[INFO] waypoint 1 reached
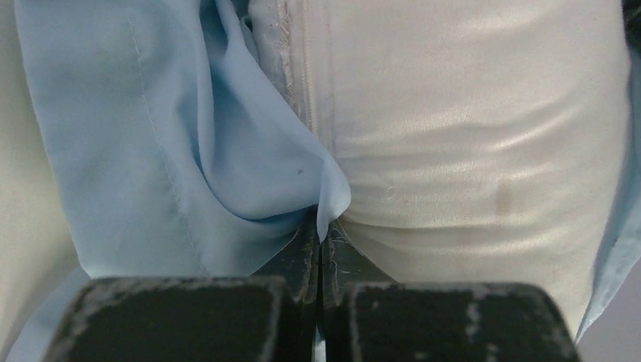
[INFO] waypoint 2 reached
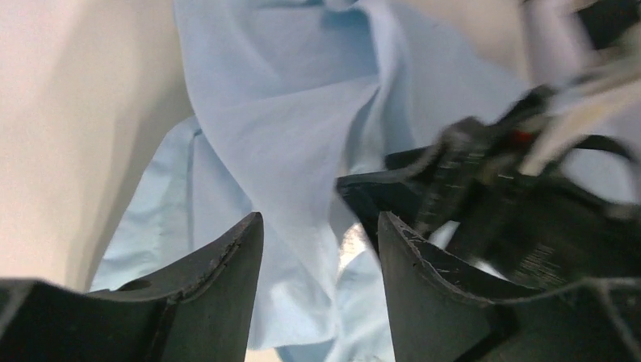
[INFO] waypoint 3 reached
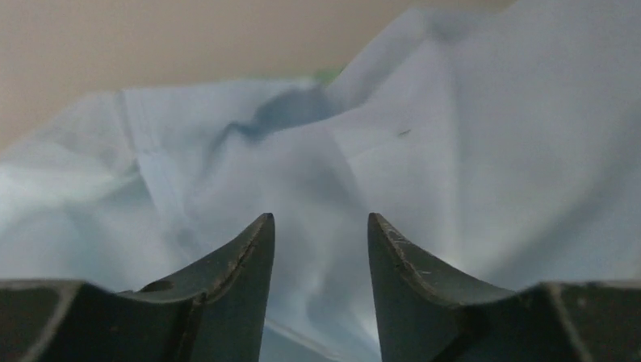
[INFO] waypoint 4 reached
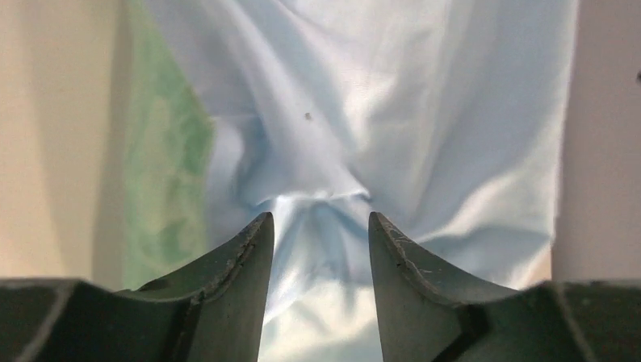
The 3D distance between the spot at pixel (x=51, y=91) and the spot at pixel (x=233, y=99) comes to 14.3 centimetres.
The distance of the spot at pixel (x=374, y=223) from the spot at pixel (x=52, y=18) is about 26.0 centimetres.
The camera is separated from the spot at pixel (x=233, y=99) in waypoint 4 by 19.1 centimetres.
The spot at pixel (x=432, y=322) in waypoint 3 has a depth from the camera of 6.1 centimetres.
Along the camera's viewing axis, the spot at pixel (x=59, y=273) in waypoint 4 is 23.8 centimetres out.
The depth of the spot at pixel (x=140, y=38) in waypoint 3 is 30.4 centimetres.
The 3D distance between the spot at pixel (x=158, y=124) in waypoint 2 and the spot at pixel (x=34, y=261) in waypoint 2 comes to 15.9 centimetres.
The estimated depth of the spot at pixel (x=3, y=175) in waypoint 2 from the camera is 29.0 centimetres.
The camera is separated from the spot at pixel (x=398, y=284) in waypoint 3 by 8.7 centimetres.
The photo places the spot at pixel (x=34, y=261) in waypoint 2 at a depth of 29.2 centimetres.
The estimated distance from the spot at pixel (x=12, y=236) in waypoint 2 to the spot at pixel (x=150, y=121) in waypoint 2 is 14.9 centimetres.
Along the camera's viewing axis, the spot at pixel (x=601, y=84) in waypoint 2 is 11.9 centimetres out.
